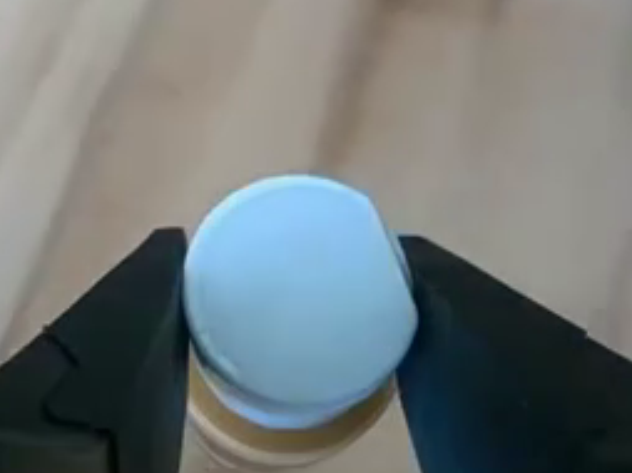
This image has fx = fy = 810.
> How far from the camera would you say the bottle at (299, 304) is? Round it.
It's about 0.09 meters away.
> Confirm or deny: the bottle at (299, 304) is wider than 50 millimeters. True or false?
False
